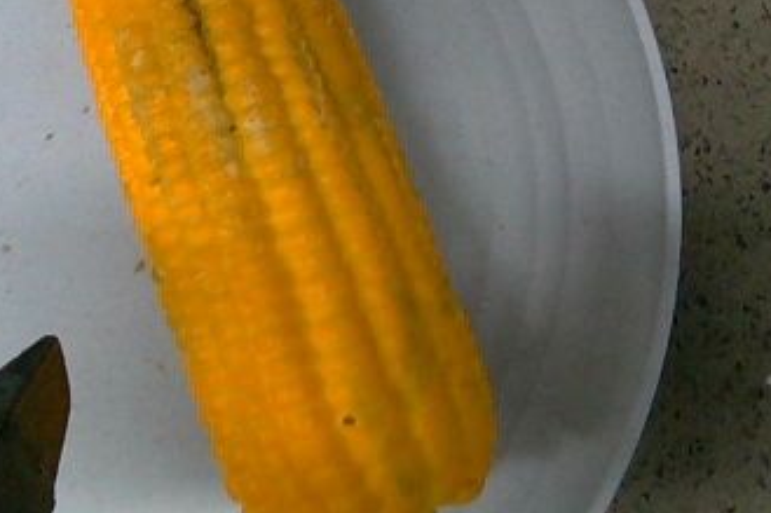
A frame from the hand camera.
Estimate the sideways and vertical offset of the corn from the gripper's line of sight. Roughly is fine.
Answer: Left by 1 inch; up by 0 inches
What's the approach-axis offset to the corn from the fingertips? Roughly is fine.
Answer: 2 inches
